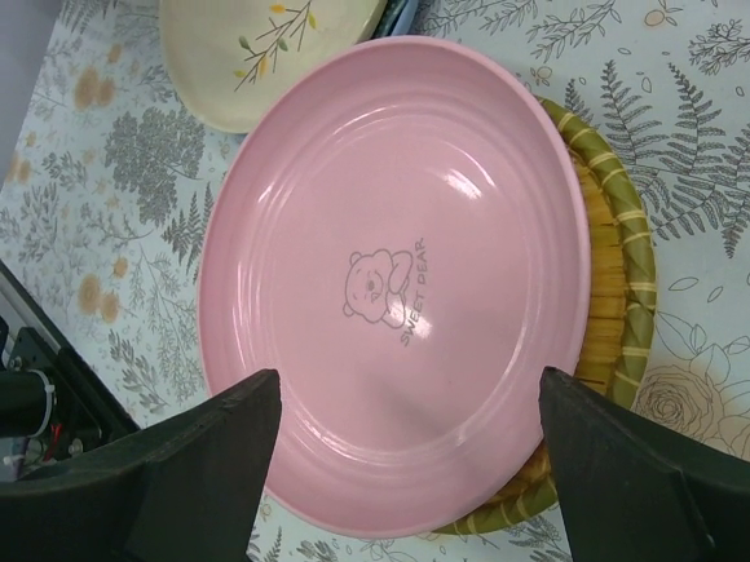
the pink plate at (395, 261) ahead of fingertips along the gripper's pointing direction (centimetres) = 7.6
the pink plate at (395, 261) sideways correction (centimetres) = 0.7 to the left
the yellow woven-look plate at (622, 304) left-right relation to gripper = right
the yellow woven-look plate at (622, 304) z-depth (centimetres) = 15.9
